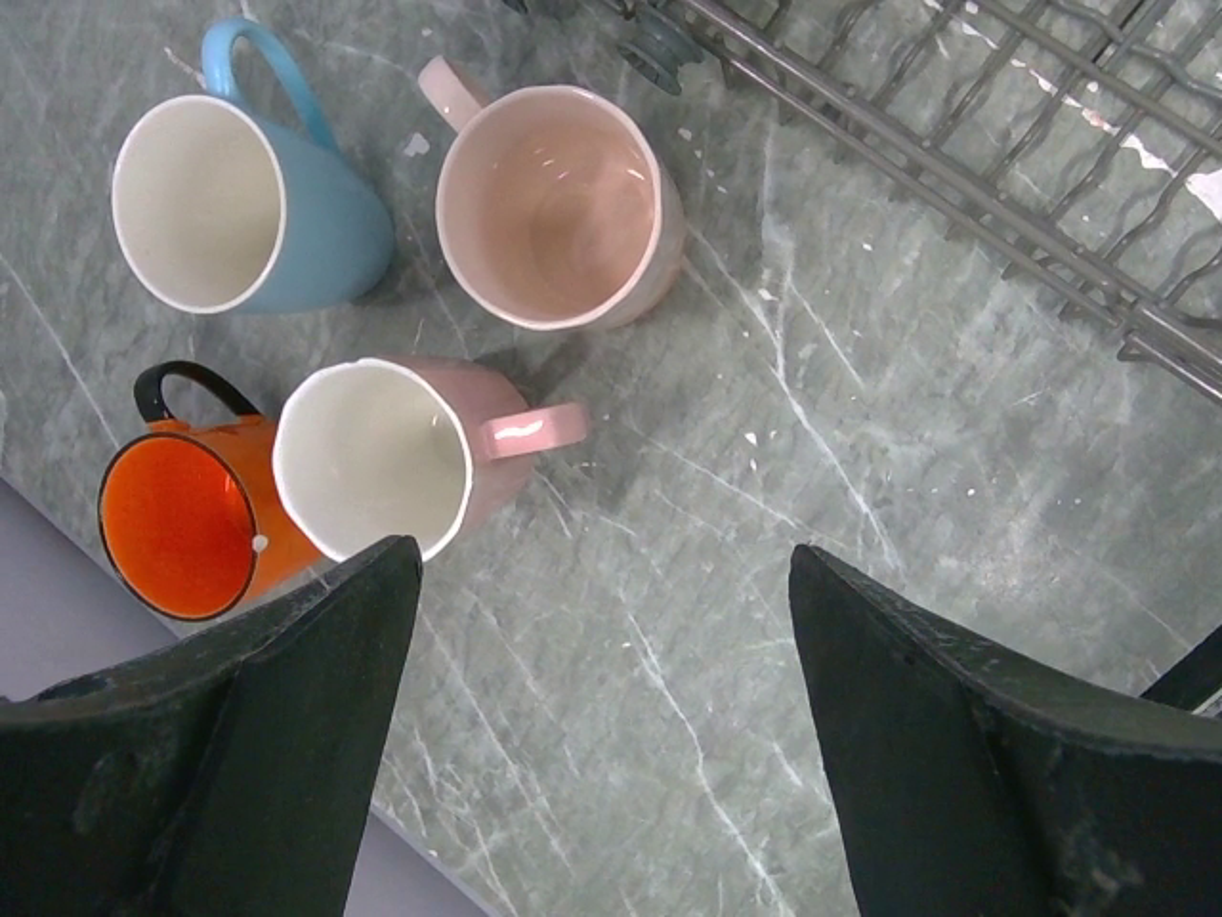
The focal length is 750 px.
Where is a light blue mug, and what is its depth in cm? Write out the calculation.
Position in the image: (243, 214)
Edges: (126, 259), (331, 132)
Apparent size = √((331 - 126)² + (259 - 132)²) = 241 px
True size ≈ 11.0 cm
Depth = focal length × true size / apparent size = 750 × 11.0 / 241 = 34.2 cm
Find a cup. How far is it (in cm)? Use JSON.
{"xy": [562, 228], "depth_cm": 36.0}
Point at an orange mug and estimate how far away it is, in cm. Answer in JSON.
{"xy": [201, 535], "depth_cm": 39.3}
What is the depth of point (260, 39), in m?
0.31
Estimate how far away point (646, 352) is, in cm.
36.5
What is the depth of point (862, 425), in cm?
34.7
